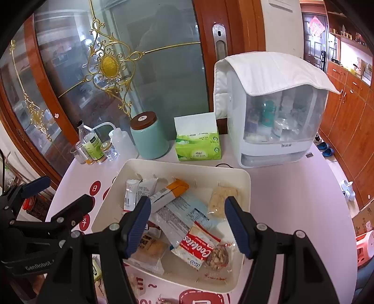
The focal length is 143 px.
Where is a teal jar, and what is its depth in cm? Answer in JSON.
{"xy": [150, 137], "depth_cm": 41.2}
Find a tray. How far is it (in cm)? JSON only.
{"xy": [187, 167], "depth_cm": 32.1}
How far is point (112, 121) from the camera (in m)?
0.495
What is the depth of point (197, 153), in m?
0.405
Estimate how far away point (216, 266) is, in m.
0.213
